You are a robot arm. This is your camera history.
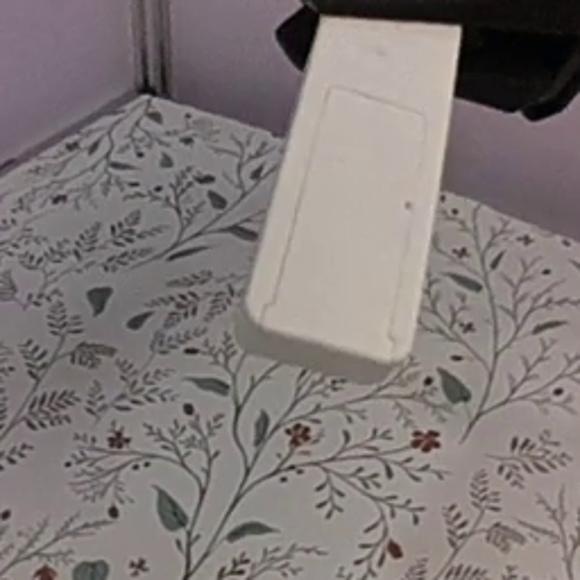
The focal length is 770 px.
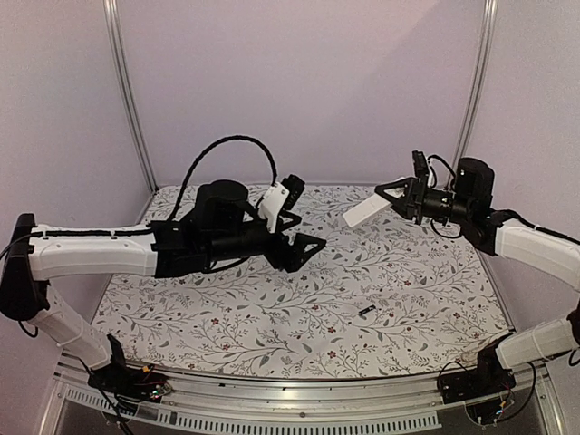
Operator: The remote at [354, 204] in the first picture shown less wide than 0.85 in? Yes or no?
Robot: no
